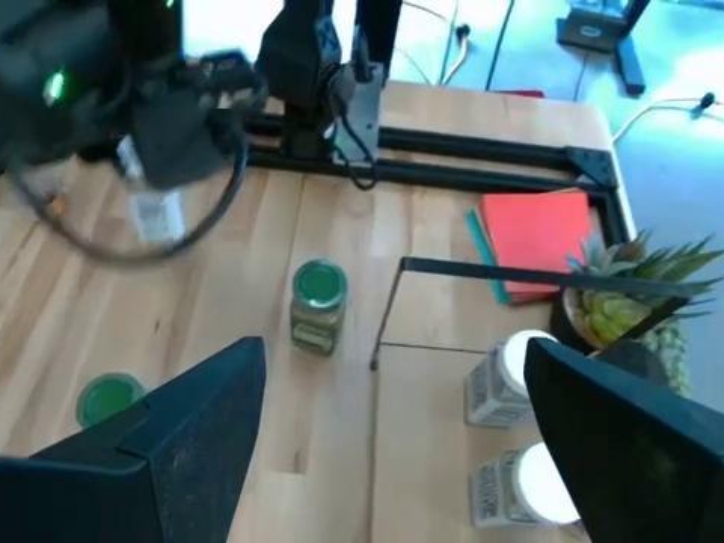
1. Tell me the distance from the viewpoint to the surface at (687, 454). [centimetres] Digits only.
6.2
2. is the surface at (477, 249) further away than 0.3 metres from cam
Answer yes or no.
Yes.
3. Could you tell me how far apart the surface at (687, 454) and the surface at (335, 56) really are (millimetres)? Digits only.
496
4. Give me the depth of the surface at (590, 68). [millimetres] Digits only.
2087
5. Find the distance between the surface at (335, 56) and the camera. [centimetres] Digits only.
49.1
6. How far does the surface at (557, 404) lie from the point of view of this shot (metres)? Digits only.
0.092
